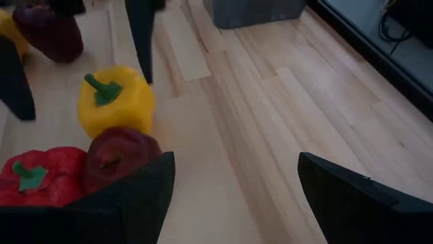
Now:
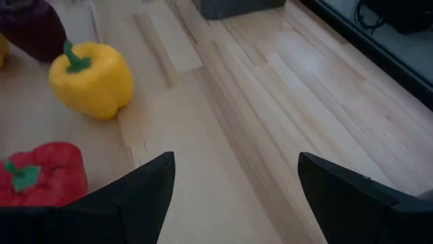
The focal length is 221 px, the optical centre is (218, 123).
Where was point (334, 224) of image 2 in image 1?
on the gripper
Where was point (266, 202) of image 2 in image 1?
[260, 223]
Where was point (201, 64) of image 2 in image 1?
[210, 74]
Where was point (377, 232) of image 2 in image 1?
on the gripper
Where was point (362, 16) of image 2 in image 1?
[387, 28]
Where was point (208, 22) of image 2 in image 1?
[220, 31]
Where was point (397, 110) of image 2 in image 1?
[412, 136]
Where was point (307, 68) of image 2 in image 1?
[318, 84]
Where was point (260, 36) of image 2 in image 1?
[272, 48]
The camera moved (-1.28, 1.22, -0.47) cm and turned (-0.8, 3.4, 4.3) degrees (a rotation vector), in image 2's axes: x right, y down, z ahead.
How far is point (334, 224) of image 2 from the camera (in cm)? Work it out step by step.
Same point in image 1: it moves with the camera, so can't triangulate
Depth by eye ~ 8.0 cm
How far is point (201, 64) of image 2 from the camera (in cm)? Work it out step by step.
Same point in image 1: (210, 74)
Lens distortion: small
Without the rotation = (210, 74) rotated by (0.8, -3.4, -4.3) degrees = (193, 72)
Parallax in x = 193 - 201 = -8 px, too small to triangulate
Depth by eye ~ 33.2 cm
